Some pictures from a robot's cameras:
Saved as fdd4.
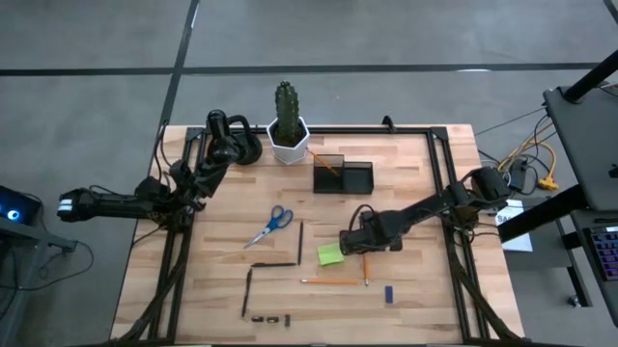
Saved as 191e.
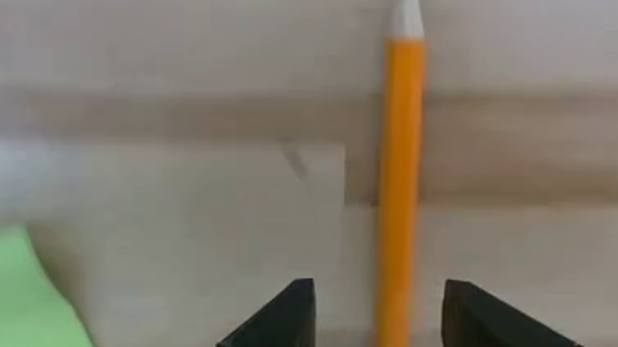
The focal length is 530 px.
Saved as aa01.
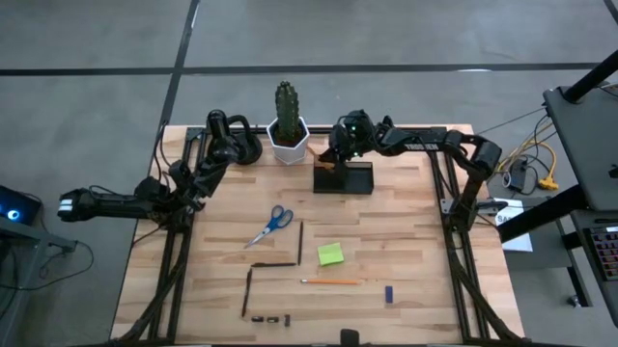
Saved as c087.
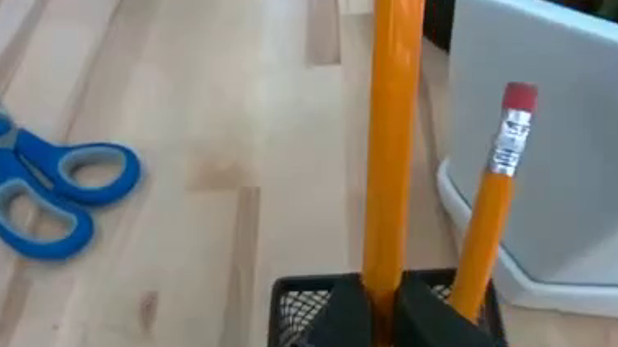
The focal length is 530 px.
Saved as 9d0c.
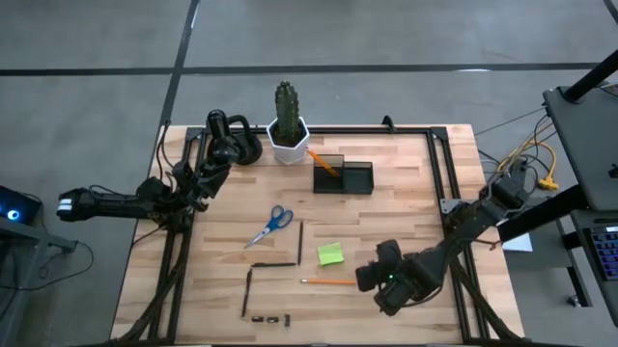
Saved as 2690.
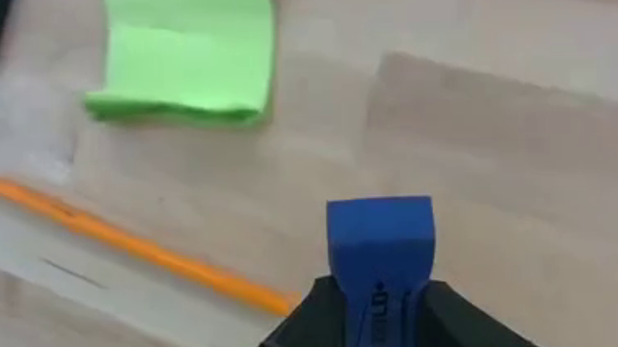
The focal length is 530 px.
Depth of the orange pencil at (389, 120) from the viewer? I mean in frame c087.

8.6cm.

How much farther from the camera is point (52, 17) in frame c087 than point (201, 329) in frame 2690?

20.1cm.

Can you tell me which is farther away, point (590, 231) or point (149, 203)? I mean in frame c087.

Point (149, 203).

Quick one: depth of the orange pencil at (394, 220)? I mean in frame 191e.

12.0cm.

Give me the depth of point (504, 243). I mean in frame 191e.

11.9cm.

